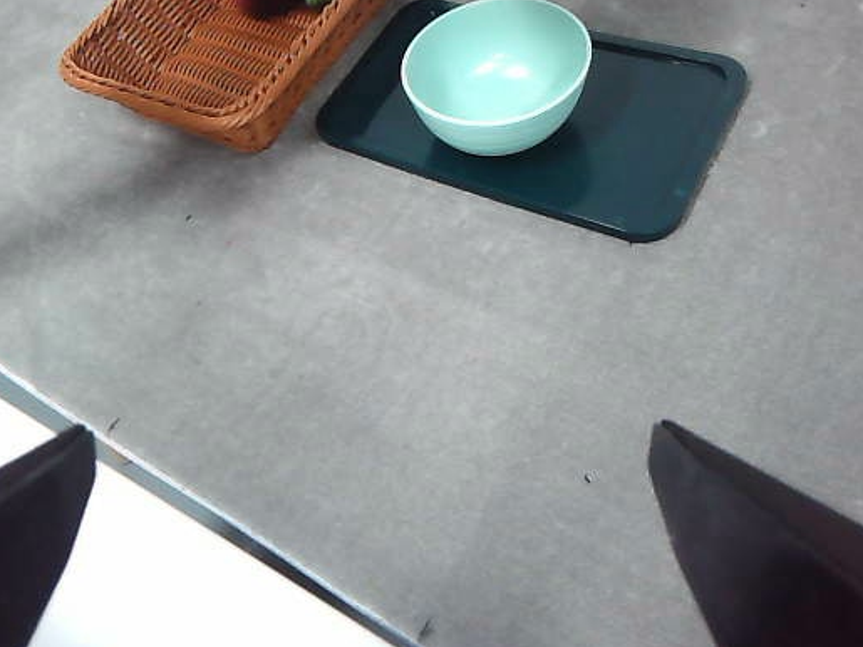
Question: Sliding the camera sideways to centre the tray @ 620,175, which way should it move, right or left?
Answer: right

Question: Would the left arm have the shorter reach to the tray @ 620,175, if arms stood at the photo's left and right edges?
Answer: no

